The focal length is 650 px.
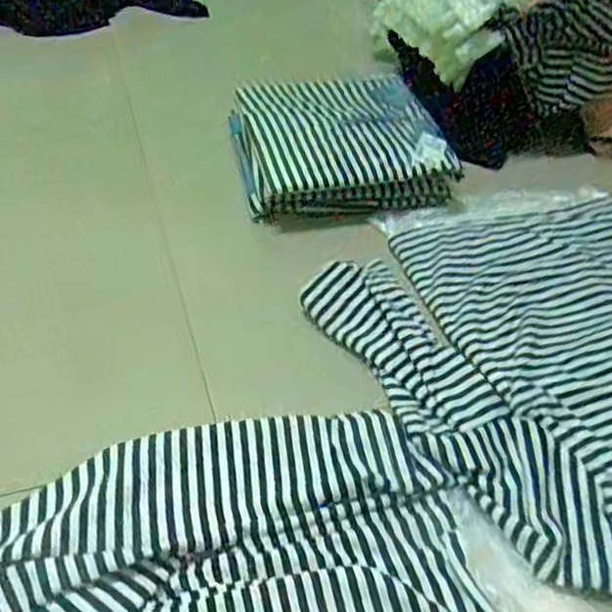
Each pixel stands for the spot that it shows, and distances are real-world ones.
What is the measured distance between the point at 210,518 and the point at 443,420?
0.235 meters

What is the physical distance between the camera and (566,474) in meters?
0.559

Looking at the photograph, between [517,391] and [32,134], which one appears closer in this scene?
[517,391]

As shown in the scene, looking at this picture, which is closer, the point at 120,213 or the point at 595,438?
the point at 595,438

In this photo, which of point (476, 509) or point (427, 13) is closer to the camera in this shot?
point (476, 509)

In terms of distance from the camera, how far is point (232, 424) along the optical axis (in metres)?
0.596

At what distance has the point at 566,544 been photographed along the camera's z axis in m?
0.522

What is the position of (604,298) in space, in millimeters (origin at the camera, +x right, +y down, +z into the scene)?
(343, -8, 740)

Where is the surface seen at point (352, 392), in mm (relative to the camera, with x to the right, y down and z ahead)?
(46, 86, 639)

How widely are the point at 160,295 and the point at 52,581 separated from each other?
1.139 ft

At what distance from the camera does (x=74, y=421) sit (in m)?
0.722

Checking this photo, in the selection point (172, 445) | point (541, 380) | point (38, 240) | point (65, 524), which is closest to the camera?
point (65, 524)

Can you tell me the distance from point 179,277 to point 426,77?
1.684 ft

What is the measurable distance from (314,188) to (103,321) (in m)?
0.308

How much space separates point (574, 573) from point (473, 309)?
0.309 m

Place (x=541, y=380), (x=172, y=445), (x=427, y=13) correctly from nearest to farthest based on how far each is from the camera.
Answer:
(x=172, y=445), (x=541, y=380), (x=427, y=13)

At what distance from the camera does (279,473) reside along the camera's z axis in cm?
56.5

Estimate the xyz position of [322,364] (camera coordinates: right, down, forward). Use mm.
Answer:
(17, 60, 668)

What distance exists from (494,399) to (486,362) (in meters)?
0.045

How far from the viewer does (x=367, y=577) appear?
0.498 metres

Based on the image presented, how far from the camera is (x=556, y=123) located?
96.4cm

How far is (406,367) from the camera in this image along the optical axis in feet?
2.155

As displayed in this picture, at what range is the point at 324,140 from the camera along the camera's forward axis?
0.861 metres
